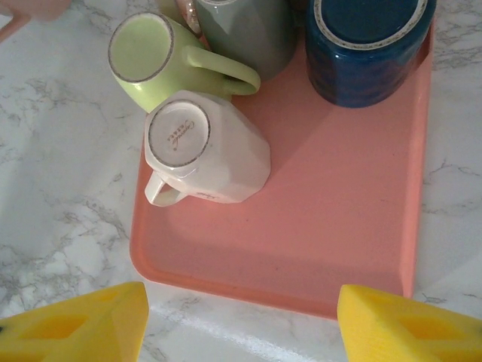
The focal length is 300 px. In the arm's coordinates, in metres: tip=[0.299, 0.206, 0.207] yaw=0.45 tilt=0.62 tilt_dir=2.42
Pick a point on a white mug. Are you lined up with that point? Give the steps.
White mug: at (205, 151)
Going straight down, the gripper lands at: (299, 250)
Offset right in the picture ~ -0.047 m
Offset up in the picture ~ 0.069 m
Picture right, in the arm's axes = (cos(yaw), sin(yaw)) = (cos(0.45), sin(0.45)) = (0.900, 0.435)
Picture up, in the arm's axes = (-sin(yaw), cos(yaw)) = (-0.435, 0.900)
Move = offset right * picture right + offset up * picture up = -0.047 * (0.900, 0.435) + 0.069 * (-0.435, 0.900) = (-0.072, 0.042) m
Target = tip + move = (0.299, 0.206) + (-0.072, 0.042) = (0.227, 0.248) m
Length of the move = sqrt((-0.072)**2 + 0.042**2) = 0.083 m
Lined up (within 0.02 m)? 0.083 >= 0.02, so no
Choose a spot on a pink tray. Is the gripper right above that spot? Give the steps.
Pink tray: at (332, 220)
Going straight down, the gripper lands at: (299, 250)
Offset right in the picture ~ 0.030 m
Offset up in the picture ~ 0.028 m
Picture right, in the arm's axes = (cos(yaw), sin(yaw)) = (cos(0.45), sin(0.45)) = (0.900, 0.435)
Picture up, in the arm's axes = (-sin(yaw), cos(yaw)) = (-0.435, 0.900)
Move = offset right * picture right + offset up * picture up = 0.030 * (0.900, 0.435) + 0.028 * (-0.435, 0.900) = (0.015, 0.038) m
Target = tip + move = (0.299, 0.206) + (0.015, 0.038) = (0.314, 0.244) m
Length of the move = sqrt(0.015**2 + 0.038**2) = 0.041 m
Lined up (within 0.02 m)? 0.041 >= 0.02, so no
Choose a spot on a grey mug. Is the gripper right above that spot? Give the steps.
Grey mug: at (251, 32)
Going straight down, the gripper lands at: (299, 250)
Offset right in the picture ~ -0.024 m
Offset up in the picture ~ 0.171 m
Picture right, in the arm's axes = (cos(yaw), sin(yaw)) = (cos(0.45), sin(0.45)) = (0.900, 0.435)
Picture up, in the arm's axes = (-sin(yaw), cos(yaw)) = (-0.435, 0.900)
Move = offset right * picture right + offset up * picture up = -0.024 * (0.900, 0.435) + 0.171 * (-0.435, 0.900) = (-0.096, 0.143) m
Target = tip + move = (0.299, 0.206) + (-0.096, 0.143) = (0.203, 0.349) m
Length of the move = sqrt((-0.096)**2 + 0.143**2) = 0.172 m
Lined up (within 0.02 m)? 0.172 >= 0.02, so no
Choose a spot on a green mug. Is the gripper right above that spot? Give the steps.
Green mug: at (158, 59)
Going straight down, the gripper lands at: (299, 250)
Offset right in the picture ~ -0.088 m
Offset up in the picture ~ 0.142 m
Picture right, in the arm's axes = (cos(yaw), sin(yaw)) = (cos(0.45), sin(0.45)) = (0.900, 0.435)
Picture up, in the arm's axes = (-sin(yaw), cos(yaw)) = (-0.435, 0.900)
Move = offset right * picture right + offset up * picture up = -0.088 * (0.900, 0.435) + 0.142 * (-0.435, 0.900) = (-0.141, 0.090) m
Target = tip + move = (0.299, 0.206) + (-0.141, 0.090) = (0.158, 0.296) m
Length of the move = sqrt((-0.141)**2 + 0.090**2) = 0.167 m
Lined up (within 0.02 m)? 0.167 >= 0.02, so no
